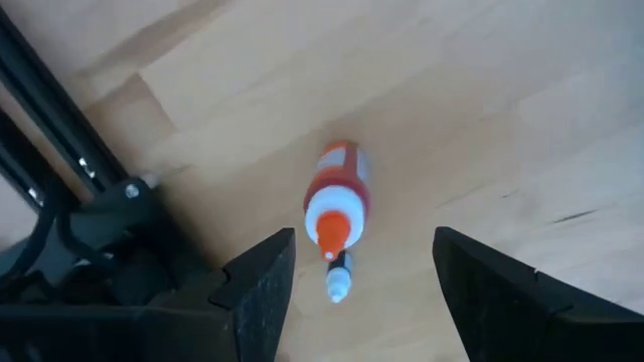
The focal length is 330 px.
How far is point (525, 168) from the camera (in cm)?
23.2
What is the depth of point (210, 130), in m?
0.230
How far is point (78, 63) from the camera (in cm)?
21.8
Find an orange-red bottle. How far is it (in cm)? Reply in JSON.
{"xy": [338, 197], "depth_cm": 14.7}
